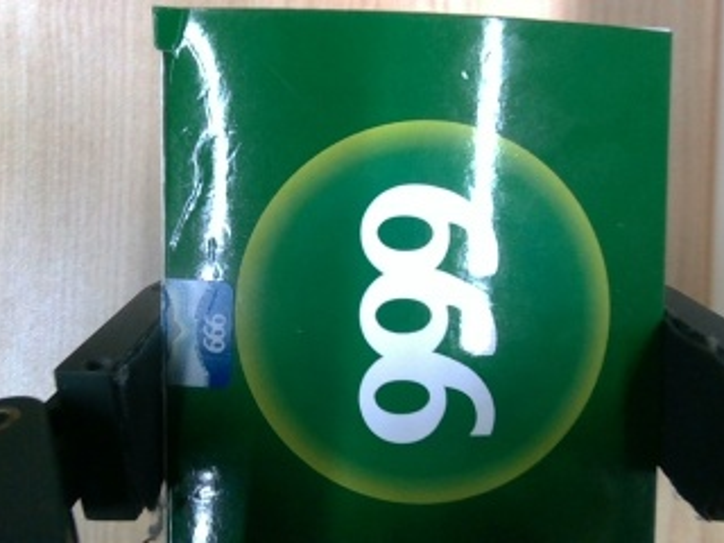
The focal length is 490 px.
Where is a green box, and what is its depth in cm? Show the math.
Pixel: (417, 154)
Opposite edges: (167, 274), (662, 277)
Span in the image = √((662 - 167)² + (277 - 274)²) = 495 px
Real span ≈ 7.8 cm
Depth = focal length · real span / span in the image = 490 · 7.8 / 495 = 7.7 cm
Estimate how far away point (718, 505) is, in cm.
7.1
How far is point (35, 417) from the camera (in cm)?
6.2
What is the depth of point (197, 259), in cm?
7.5
